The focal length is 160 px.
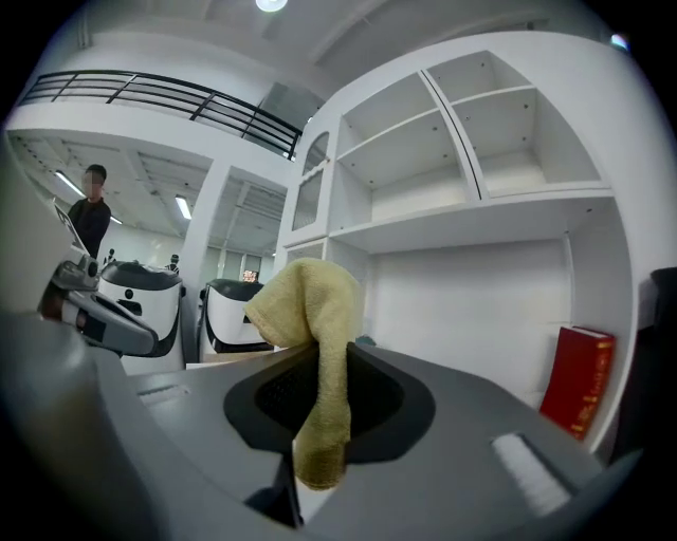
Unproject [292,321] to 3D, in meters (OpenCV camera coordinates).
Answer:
(-0.032, 0.038, 0.105)

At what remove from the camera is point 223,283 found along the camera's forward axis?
96.6cm

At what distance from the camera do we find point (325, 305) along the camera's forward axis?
108mm

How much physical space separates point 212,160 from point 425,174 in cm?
211.5

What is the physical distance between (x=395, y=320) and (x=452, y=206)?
17.24 inches

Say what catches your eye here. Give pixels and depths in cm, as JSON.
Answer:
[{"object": "yellow cloth", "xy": [333, 365], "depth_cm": 9.6}]

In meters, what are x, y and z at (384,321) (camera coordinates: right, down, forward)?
(0.179, 0.212, 0.591)

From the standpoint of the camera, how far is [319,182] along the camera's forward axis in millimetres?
585

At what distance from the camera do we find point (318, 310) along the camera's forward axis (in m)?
0.107

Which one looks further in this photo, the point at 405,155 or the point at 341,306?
the point at 405,155

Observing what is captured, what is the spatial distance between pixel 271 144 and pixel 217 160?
3.013 ft

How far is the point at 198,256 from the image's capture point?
1.253 meters

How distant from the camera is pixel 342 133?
1.893ft

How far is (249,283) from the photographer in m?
1.042

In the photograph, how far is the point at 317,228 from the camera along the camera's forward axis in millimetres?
521

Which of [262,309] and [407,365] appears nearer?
[407,365]

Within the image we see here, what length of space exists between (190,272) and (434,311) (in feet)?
6.089

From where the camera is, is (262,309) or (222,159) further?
(222,159)
